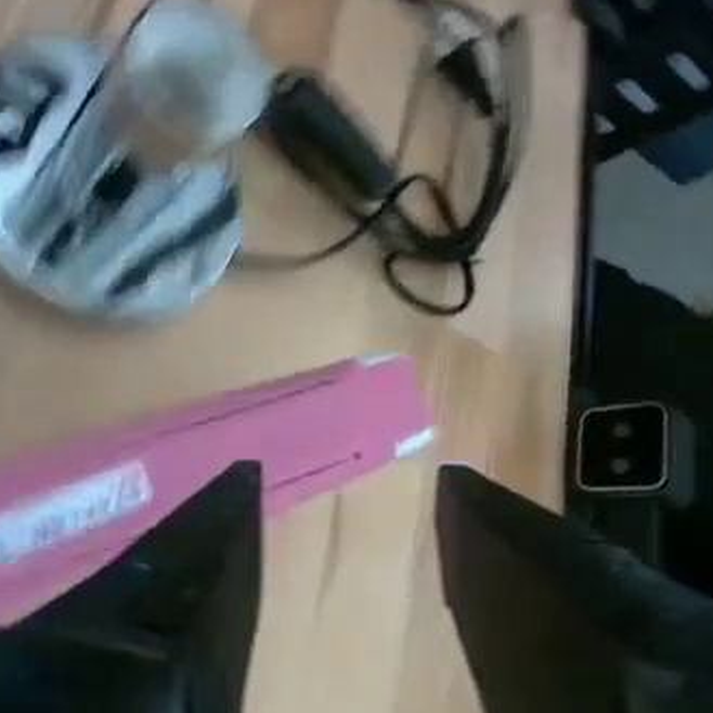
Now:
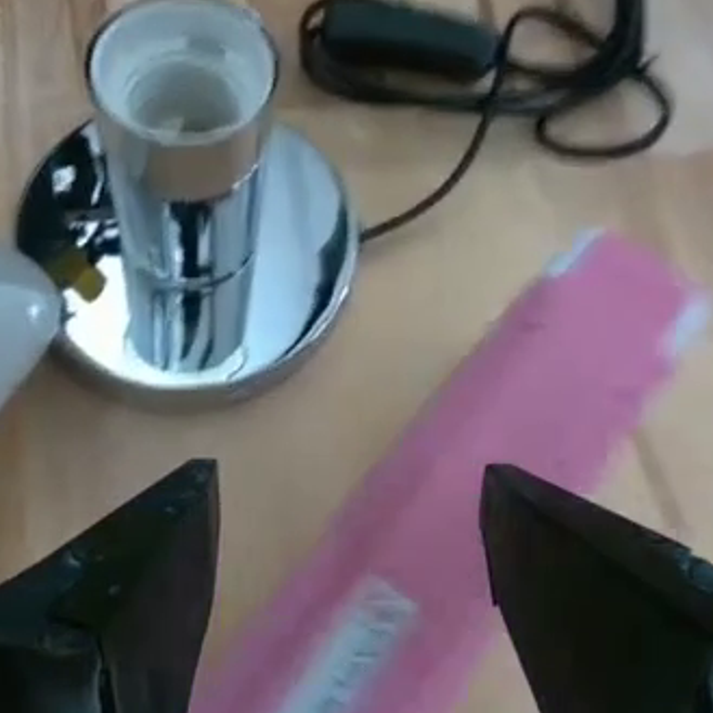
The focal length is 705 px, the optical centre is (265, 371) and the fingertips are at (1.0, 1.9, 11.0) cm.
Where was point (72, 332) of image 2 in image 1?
out of view
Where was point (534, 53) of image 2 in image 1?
[413, 208]
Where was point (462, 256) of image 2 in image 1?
[293, 315]
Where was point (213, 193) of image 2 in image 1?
[159, 170]
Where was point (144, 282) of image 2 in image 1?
[51, 191]
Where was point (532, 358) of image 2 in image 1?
[319, 401]
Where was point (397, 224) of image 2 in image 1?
[262, 268]
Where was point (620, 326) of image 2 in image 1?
[377, 411]
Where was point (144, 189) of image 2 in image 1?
[101, 130]
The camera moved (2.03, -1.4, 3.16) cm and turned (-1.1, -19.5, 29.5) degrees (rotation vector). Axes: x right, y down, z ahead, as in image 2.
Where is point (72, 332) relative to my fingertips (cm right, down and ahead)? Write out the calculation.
In image 1: out of view, so can't triangulate
Depth: about 17.3 cm
Right of the camera = (x - centre x) * depth / focal length = (72 - 265) * 17.3 / 705 = -4.7 cm
Down from the camera = (y - centre y) * depth / focal length = (332 - 371) * 17.3 / 705 = -1.0 cm
From the fingertips = (right, down, depth) - fingertips = (-4.7, -1.0, 17.3) - (1.0, 1.9, 11.0) = (-5.7, -2.9, 6.3) cm
Between the fingers? no
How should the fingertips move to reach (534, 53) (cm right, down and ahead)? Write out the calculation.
In image 1: (413, 208)
Lens distortion: small, but the shift is too small to rely on once the turn is undone
Depth: about 23.1 cm
Right of the camera: about 8.9 cm
Down from the camera: about -10.6 cm
From the fingertips = (right, down, depth) - fingertips = (8.9, -10.6, 23.1) - (1.0, 1.9, 11.0) = (7.9, -12.5, 12.1) cm
Between the fingers? no
